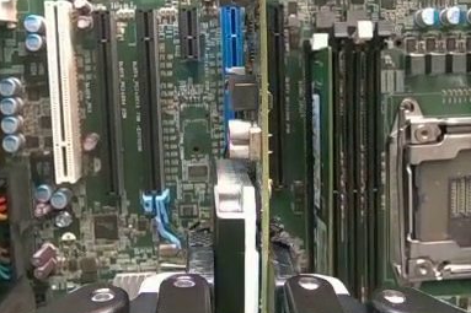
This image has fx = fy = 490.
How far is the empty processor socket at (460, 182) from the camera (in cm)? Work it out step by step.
Physical span ≈ 8.4 cm
Endpoints: (460, 117), (460, 279)
Apparent span = 279 - 117 = 162 px
Depth = focal length * physical span / apparent span = 490 * 8.4 / 162 = 25.4 cm
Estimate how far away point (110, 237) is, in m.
0.243
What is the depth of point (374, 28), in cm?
22.4
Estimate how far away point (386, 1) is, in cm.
23.7
